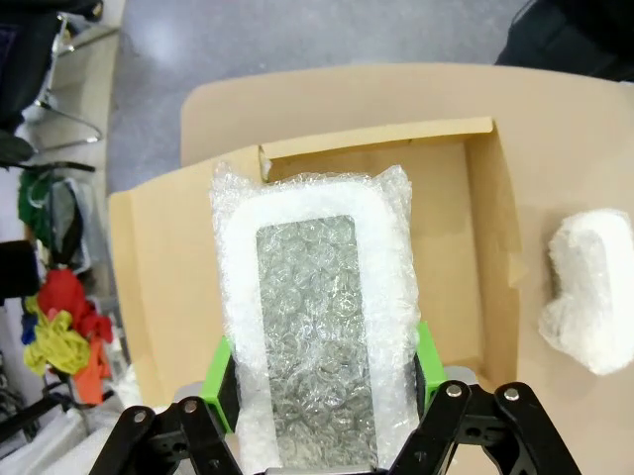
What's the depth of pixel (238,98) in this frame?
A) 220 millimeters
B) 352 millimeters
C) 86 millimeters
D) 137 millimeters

B

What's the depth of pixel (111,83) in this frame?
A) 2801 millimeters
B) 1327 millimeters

B

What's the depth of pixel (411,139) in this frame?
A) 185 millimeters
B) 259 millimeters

B

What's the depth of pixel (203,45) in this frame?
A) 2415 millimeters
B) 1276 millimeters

B

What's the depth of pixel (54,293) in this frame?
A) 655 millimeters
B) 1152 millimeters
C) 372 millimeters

B

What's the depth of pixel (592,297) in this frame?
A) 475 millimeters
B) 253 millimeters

B

